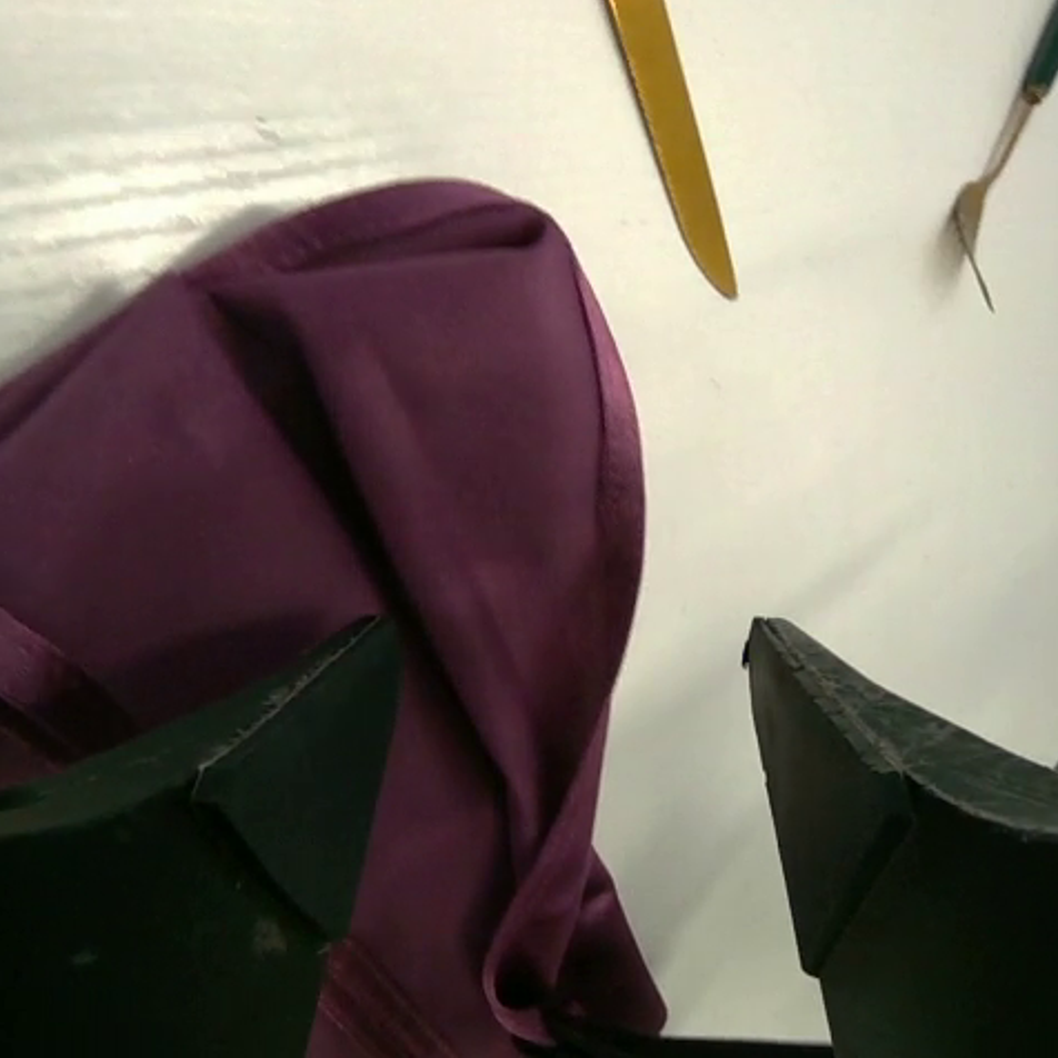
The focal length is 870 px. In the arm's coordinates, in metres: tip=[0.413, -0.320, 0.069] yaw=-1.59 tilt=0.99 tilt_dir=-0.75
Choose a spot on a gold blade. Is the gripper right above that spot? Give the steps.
Gold blade: pixel (676, 167)
Spot straight below the gripper: (479, 601)
Gap right in the picture ≈ 0.085 m
Gap up in the picture ≈ 0.093 m
Picture right, in the arm's axes = (cos(yaw), sin(yaw)) = (cos(-1.59), sin(-1.59)) = (-0.019, -1.000)
Picture up, in the arm's axes = (-sin(yaw), cos(yaw)) = (1.000, -0.019)
Move = gap right * picture right + gap up * picture up = 0.085 * (-0.019, -1.000) + 0.093 * (1.000, -0.019) = (0.091, -0.087) m
New position = tip + move = (0.413, -0.320) + (0.091, -0.087) = (0.504, -0.407) m
Distance to move = sqrt(0.091^2 + (-0.087)^2) = 0.126 m
Lined up (within 0.02 m)? 0.126 >= 0.02, so no
